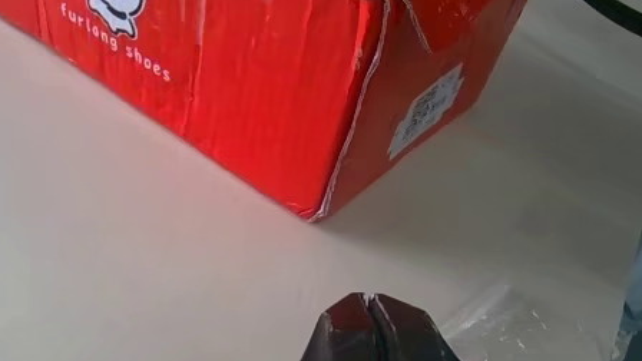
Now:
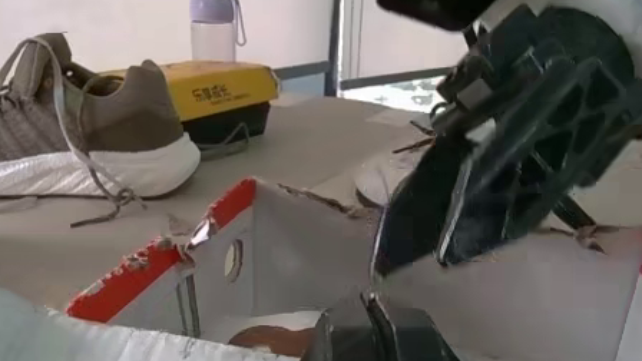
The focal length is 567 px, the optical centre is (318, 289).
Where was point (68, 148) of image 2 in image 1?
out of view
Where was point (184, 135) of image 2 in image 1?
out of view
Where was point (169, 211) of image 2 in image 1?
out of view
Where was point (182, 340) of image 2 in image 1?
out of view
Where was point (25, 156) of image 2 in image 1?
out of view
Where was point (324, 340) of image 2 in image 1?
on the gripper
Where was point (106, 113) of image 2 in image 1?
out of view
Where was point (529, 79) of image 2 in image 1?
out of view
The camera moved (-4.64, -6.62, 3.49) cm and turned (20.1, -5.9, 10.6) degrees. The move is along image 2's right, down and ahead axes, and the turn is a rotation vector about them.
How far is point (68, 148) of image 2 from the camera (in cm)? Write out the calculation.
Same point in image 1: out of view, so can't triangulate
Depth by eye ≈ 42.2 cm
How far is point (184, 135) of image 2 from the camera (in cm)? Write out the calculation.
Same point in image 1: out of view, so can't triangulate
Depth by eye ≈ 46.4 cm
